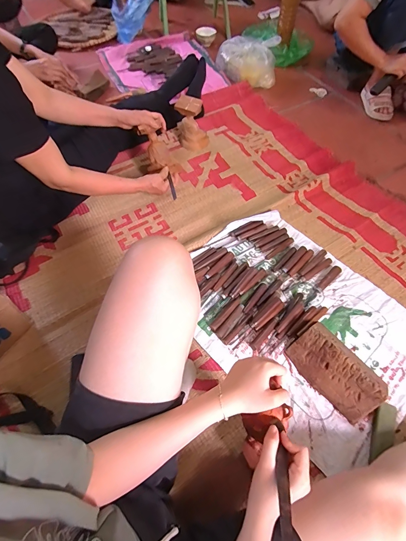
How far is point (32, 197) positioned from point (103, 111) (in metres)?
0.332

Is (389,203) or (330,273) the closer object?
(330,273)

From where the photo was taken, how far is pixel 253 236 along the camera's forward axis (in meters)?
0.900

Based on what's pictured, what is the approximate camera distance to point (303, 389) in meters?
0.681

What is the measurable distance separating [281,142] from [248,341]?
841 millimetres

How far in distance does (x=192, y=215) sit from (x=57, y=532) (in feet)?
2.656

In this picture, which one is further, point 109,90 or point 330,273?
point 109,90

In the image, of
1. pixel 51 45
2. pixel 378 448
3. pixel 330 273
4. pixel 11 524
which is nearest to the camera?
pixel 11 524

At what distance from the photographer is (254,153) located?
1126 millimetres

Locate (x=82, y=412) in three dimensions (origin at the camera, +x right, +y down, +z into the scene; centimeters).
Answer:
(-17.1, 20.1, 41.1)

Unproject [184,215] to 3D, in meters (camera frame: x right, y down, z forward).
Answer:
(-0.062, -0.183, 0.963)

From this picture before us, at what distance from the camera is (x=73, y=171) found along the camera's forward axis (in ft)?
2.518

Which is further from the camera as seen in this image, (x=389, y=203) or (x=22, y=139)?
(x=389, y=203)

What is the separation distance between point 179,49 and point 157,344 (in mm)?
1663

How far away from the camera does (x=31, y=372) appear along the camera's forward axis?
2.306 feet

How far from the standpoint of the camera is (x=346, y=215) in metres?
0.955

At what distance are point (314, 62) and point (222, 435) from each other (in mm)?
1726

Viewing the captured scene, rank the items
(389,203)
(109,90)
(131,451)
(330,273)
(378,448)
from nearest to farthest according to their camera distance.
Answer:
(131,451)
(378,448)
(330,273)
(389,203)
(109,90)

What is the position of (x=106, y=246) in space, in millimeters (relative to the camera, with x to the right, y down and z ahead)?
(-297, -74, 888)

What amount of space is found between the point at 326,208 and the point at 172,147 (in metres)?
0.640

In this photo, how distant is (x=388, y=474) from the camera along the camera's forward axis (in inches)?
19.82

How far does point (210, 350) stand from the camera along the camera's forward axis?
0.728 metres

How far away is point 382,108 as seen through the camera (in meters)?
1.220
